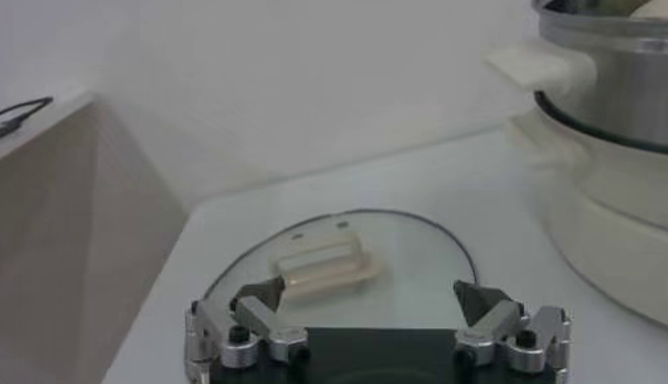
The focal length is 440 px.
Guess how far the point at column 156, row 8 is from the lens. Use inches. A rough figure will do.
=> Approximately 22 inches.
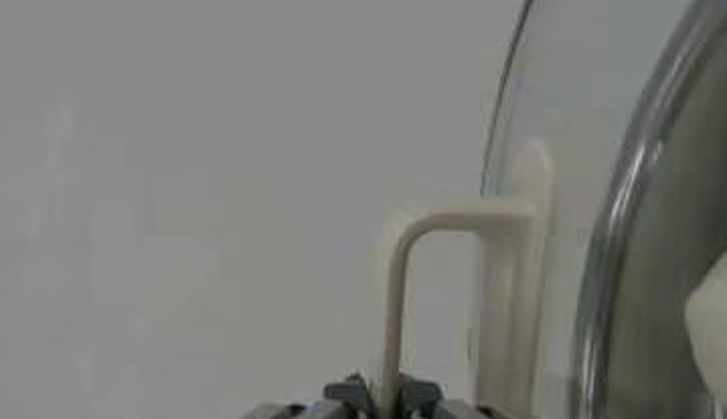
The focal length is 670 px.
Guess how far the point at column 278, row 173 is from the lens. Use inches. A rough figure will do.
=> Approximately 18 inches.
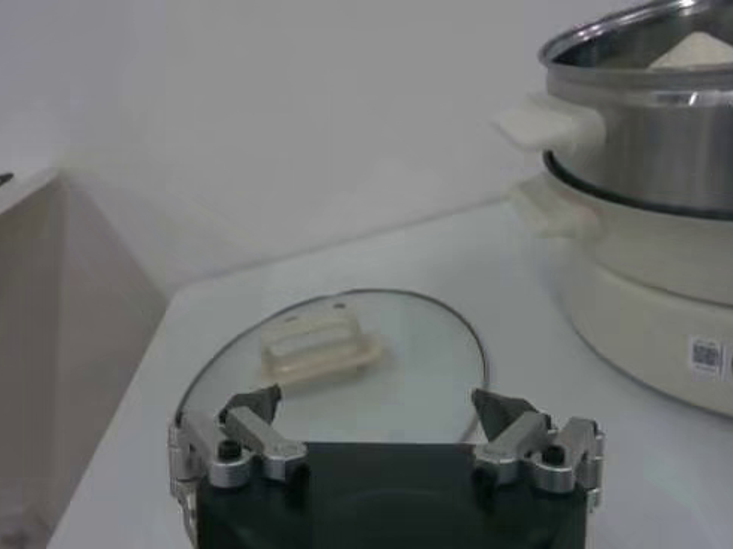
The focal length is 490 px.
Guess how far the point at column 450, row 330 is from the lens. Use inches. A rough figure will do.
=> Approximately 18 inches.
